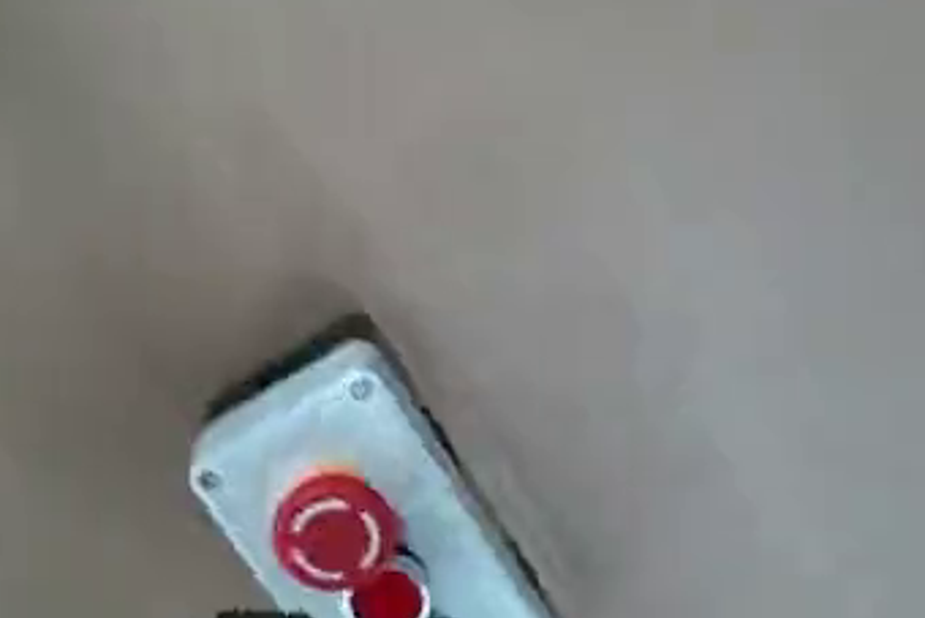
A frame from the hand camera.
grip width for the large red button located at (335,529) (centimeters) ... 3.7
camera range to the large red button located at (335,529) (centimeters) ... 32.8
